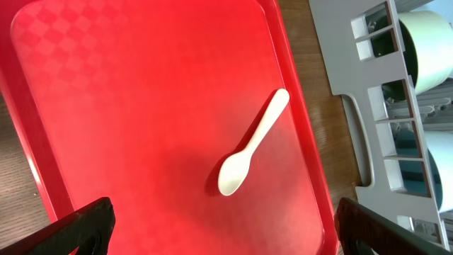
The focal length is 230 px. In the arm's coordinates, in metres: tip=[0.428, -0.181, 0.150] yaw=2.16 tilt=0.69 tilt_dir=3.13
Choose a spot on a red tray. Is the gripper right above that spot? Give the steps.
Red tray: pixel (142, 78)
Where the gripper would land: (161, 173)
Offset right in the picture ≈ -0.023 m
Offset up in the picture ≈ 0.097 m
Picture right, in the arm's axes = (cos(yaw), sin(yaw)) = (cos(2.16), sin(2.16)) = (-0.556, 0.831)
Picture up, in the arm's axes = (-sin(yaw), cos(yaw)) = (-0.831, -0.556)
Move = offset right × picture right + offset up × picture up = -0.023 × (-0.556, 0.831) + 0.097 × (-0.831, -0.556) = (-0.068, -0.073) m
Goal = tip + move = (0.428, -0.181) + (-0.068, -0.073) = (0.360, -0.254) m
Distance to move = √((-0.068)² + (-0.073)²) = 0.100 m
Lined up (within 0.02 m)? 0.100 ≥ 0.02, so no
